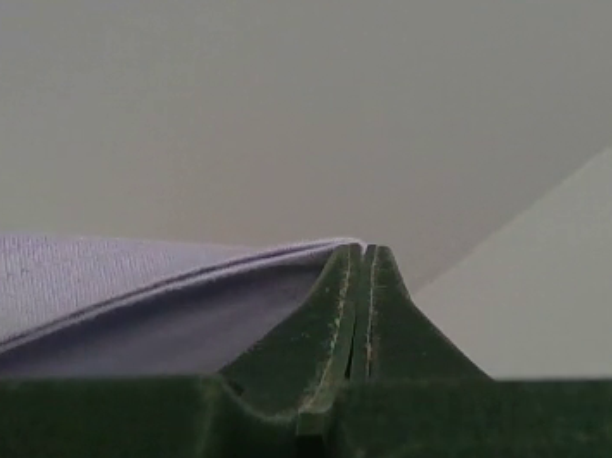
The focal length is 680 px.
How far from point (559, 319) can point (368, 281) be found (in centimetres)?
36.0

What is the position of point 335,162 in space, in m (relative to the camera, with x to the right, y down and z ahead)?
(0.022, -0.048, 0.486)

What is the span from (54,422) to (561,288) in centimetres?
45.6

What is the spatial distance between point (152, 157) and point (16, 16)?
0.125 m

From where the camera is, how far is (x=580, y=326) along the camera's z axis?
1.396 ft

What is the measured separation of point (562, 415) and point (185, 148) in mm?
468

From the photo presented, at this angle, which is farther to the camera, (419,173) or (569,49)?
(419,173)

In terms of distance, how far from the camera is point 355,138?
47.0cm

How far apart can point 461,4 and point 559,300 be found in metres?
0.208

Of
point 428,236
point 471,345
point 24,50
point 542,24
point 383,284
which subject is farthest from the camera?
point 428,236

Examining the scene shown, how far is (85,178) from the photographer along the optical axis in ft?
1.669

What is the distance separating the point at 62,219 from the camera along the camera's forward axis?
0.540 metres

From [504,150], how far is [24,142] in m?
0.334

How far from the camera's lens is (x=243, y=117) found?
0.463 m

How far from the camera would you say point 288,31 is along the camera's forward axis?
1.363 feet

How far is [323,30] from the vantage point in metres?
0.413

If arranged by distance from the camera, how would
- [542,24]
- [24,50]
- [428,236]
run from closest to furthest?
[542,24], [24,50], [428,236]

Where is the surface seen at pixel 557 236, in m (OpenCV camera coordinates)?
(0.179, 0.006, 0.468)

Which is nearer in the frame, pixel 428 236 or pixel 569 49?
pixel 569 49

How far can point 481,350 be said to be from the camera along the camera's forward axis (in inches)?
19.21

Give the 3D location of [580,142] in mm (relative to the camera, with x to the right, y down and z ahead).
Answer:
(194, -61, 458)

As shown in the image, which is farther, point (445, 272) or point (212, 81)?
point (445, 272)

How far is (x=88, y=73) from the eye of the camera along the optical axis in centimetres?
44.6
